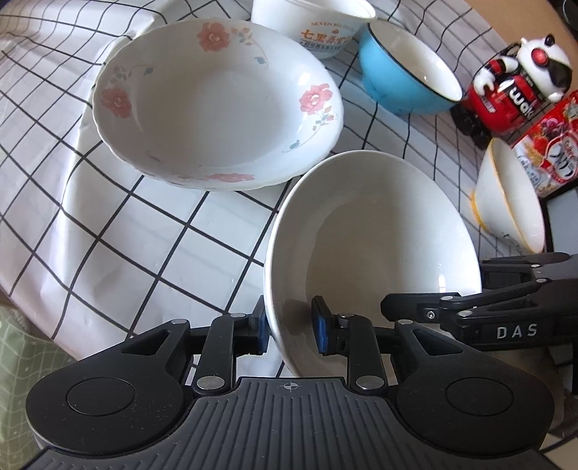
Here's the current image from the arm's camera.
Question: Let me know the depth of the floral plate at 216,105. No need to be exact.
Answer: That's 198mm.

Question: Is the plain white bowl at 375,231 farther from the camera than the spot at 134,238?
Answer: Yep.

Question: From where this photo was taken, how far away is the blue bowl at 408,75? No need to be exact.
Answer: Close to 207mm.

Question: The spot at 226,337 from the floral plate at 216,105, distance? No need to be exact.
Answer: Around 188mm.

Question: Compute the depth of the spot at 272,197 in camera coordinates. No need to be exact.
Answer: Looks like 196mm.

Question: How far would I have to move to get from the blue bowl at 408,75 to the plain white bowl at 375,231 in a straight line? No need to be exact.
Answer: Around 161mm, point to point.

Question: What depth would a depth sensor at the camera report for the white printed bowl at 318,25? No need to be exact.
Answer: Its depth is about 205mm.

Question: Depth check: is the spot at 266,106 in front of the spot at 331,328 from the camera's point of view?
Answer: Nope.

